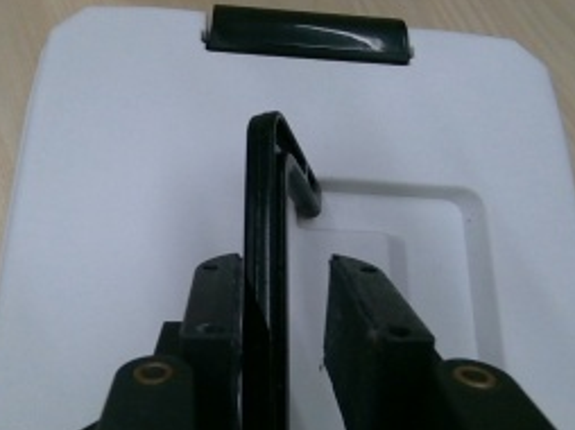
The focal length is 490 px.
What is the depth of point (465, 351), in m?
0.143
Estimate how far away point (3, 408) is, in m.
0.123
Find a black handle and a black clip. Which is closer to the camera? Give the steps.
Black handle: at (270, 315), depth ≈ 8.4 cm
Black clip: at (311, 32), depth ≈ 16.0 cm
Depths: 8.4 < 16.0
Closer: black handle
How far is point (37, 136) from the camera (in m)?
0.145
